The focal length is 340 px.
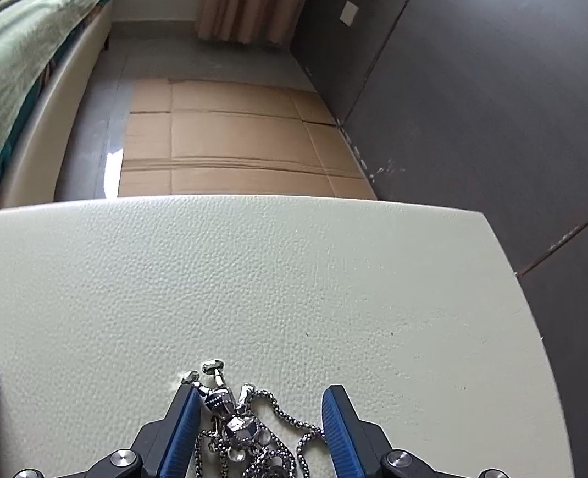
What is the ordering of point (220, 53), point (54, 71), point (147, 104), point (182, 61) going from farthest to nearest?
point (220, 53), point (182, 61), point (147, 104), point (54, 71)

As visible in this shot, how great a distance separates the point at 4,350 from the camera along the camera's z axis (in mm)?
95

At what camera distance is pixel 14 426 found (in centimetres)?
8.0

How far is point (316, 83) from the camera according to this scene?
1278 millimetres

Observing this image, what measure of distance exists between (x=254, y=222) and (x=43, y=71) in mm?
585

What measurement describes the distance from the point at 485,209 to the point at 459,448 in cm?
60.1

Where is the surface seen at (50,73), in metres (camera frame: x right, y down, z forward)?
(-0.464, -0.367, 0.494)

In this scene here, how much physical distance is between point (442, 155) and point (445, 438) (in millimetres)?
714

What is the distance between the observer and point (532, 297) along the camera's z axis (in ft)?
1.666

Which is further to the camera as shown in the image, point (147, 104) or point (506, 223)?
point (147, 104)

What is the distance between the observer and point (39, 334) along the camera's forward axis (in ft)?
0.347

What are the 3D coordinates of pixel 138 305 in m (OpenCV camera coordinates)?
(-0.065, 0.026, 0.129)

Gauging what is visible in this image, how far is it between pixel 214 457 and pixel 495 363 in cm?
17.1

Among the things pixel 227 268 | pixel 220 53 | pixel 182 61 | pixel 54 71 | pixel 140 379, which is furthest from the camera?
pixel 220 53

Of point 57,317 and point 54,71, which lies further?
point 54,71

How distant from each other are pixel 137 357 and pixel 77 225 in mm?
75

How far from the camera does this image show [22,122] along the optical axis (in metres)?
0.387

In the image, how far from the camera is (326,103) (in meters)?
1.222

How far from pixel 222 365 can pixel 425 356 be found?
10.5cm

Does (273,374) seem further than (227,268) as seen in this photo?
No

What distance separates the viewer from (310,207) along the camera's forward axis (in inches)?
7.68

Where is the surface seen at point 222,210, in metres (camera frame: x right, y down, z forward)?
(-0.036, -0.015, 0.174)

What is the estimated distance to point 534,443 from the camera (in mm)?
148
